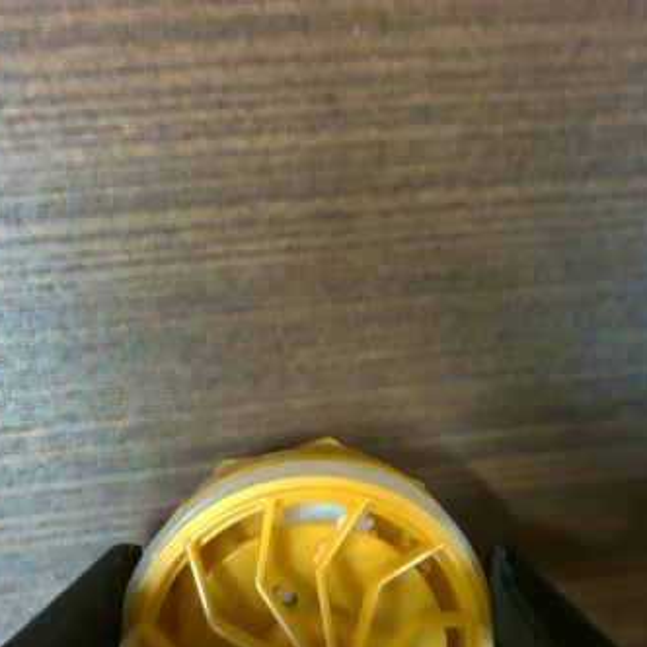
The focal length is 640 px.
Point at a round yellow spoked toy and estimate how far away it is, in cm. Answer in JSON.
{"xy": [308, 593], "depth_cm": 8.2}
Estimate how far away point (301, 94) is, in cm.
10.0
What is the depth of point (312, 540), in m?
0.085
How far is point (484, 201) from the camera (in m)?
0.104
